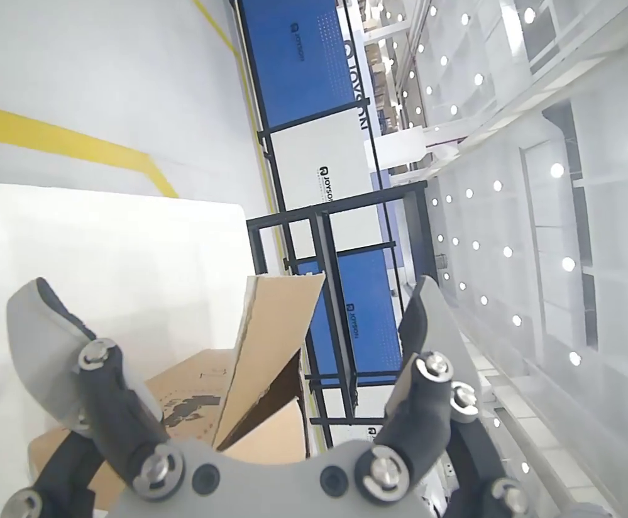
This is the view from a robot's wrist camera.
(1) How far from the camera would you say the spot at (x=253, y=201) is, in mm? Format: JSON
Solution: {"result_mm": 2531}
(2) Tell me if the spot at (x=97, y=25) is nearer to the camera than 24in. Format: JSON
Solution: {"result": false}
